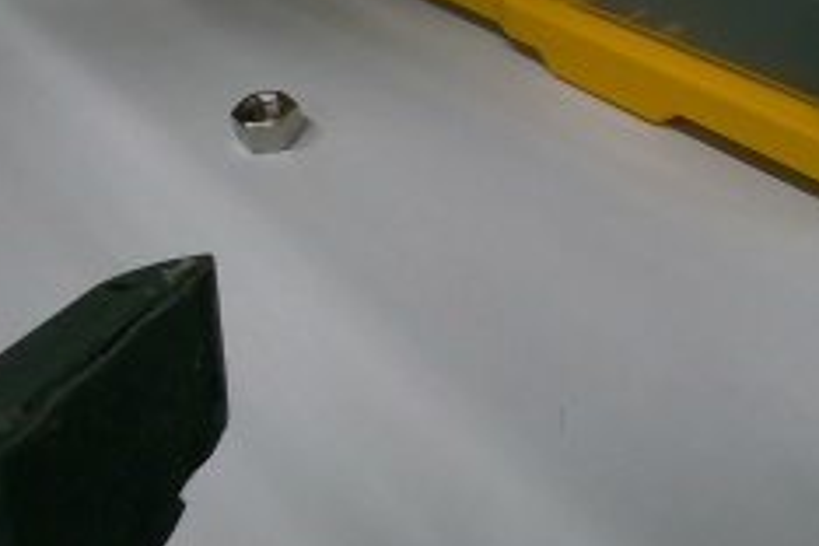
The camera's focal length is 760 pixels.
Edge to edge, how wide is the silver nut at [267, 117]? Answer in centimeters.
It measures about 2.2 centimeters.
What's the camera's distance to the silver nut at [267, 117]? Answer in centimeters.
Approximately 27.2 centimeters.
